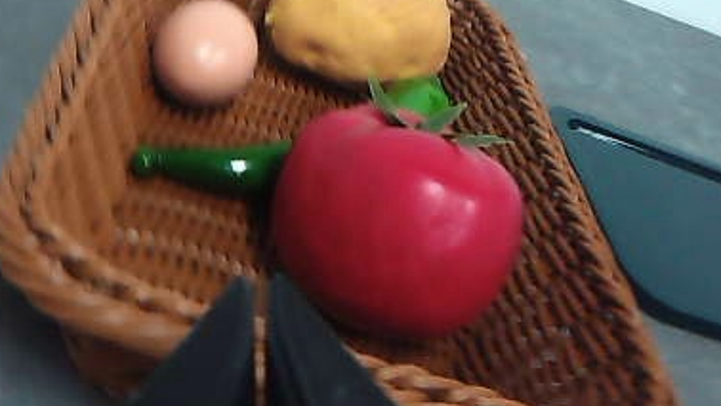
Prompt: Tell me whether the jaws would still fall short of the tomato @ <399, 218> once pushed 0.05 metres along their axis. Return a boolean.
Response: True

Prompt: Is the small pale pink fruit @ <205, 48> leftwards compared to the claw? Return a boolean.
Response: True

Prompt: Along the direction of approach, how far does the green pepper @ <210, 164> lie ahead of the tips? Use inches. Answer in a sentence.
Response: In the gripper's forward direction, the gap from the tips to the green pepper @ <210, 164> measures 7.0 inches.

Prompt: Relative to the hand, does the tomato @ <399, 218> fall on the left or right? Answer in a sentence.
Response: To bring the tool in line with the tomato @ <399, 218>, nudge it right.

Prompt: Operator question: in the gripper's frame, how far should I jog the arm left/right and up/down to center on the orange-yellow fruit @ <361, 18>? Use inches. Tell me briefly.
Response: Go 1.7 inches right and 1.2 inches down.

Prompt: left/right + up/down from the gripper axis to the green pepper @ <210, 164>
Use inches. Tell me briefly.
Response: Move 0.8 inches left and 2.4 inches down.

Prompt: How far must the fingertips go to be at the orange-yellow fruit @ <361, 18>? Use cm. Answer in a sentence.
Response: Measured from the fingertips, the orange-yellow fruit @ <361, 18> is 27.2 centimetres away.

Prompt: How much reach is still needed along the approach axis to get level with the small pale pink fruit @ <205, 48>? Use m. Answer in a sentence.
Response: The small pale pink fruit @ <205, 48> lies ahead of the gripper tips, along the gripper axis, by 0.221 metres.

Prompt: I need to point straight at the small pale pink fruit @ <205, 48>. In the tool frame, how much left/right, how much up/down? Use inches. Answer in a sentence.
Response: It's 0.9 inches left and 1.2 inches down in the gripper's frame.

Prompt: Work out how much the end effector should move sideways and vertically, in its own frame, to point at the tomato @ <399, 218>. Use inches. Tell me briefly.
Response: The gripper should go 1.5 inches right and 1.9 inches down.

